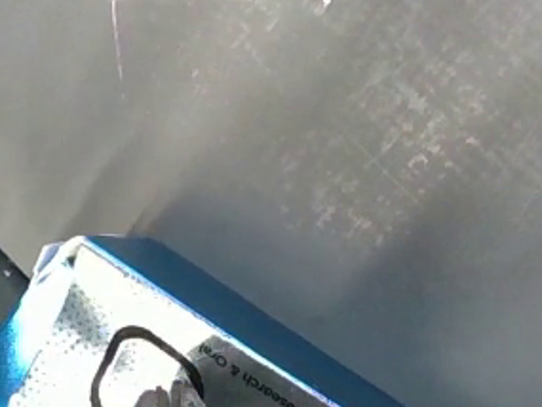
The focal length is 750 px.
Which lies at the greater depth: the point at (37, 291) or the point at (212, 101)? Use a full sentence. Depth comparison of the point at (37, 291) and the point at (212, 101): the farther is the point at (212, 101).
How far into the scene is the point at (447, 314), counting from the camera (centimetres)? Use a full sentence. The point at (447, 314) is at a depth of 16.0 cm.
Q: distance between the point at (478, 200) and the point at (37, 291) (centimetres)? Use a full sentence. Measured point to point, the point at (478, 200) and the point at (37, 291) are 9.1 cm apart.
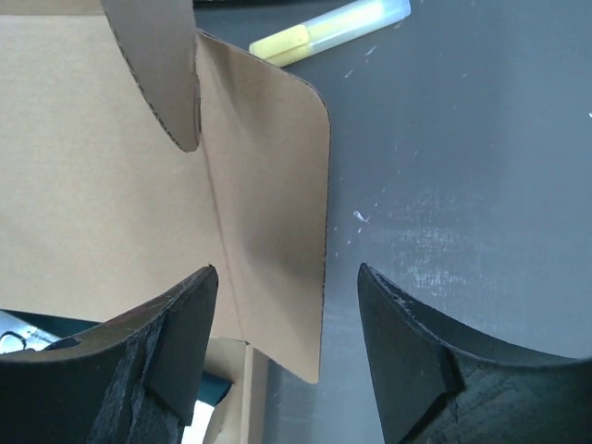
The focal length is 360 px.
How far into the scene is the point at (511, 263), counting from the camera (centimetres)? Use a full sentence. The point at (511, 263) is at a depth of 25.8 cm.
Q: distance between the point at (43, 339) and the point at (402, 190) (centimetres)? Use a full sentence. Measured point to point, the point at (43, 339) and the point at (402, 190) are 28.8 cm apart.
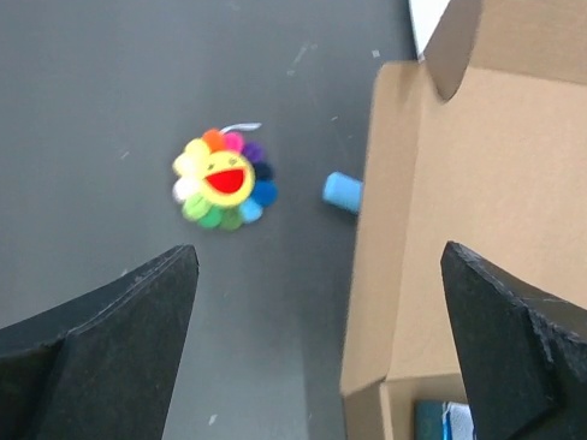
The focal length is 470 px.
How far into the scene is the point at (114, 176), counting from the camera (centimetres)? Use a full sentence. The point at (114, 176) is at a depth of 32.7 cm.
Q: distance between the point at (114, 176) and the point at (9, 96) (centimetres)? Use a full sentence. Measured point to point, the point at (114, 176) and the point at (9, 96) are 9.0 cm apart.
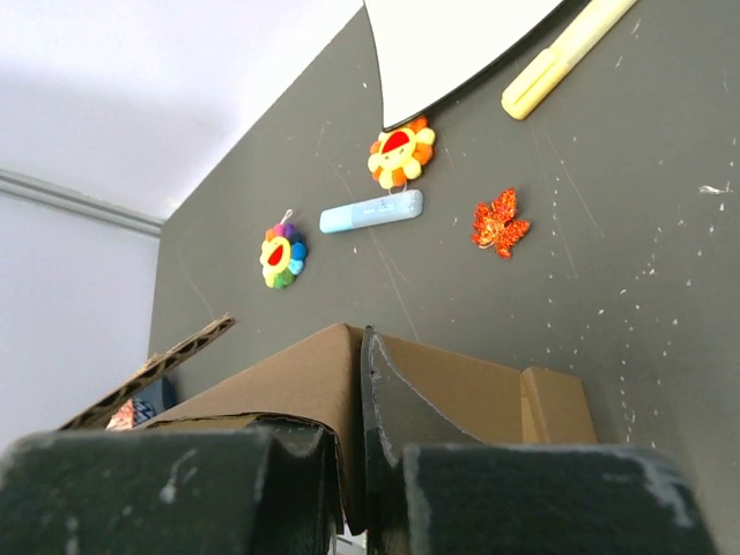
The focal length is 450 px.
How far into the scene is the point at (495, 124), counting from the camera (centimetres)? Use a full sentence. The point at (495, 124) is at a depth of 33.8 cm.
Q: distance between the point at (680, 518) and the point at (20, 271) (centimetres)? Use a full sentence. Measured point to point, the point at (680, 518) and the point at (20, 271) are 90.3 cm apart.
